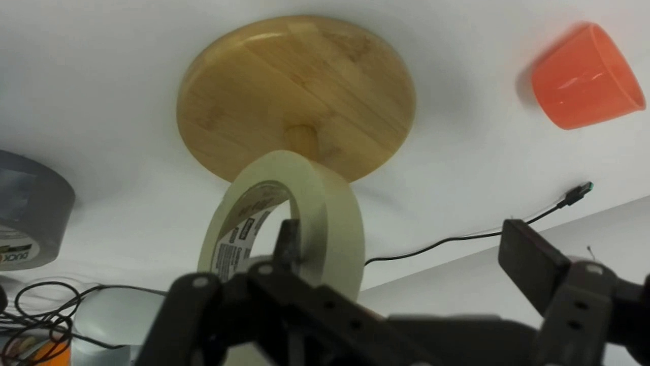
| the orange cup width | 6.2 cm |
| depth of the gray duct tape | 27.2 cm |
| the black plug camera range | 42.9 cm |
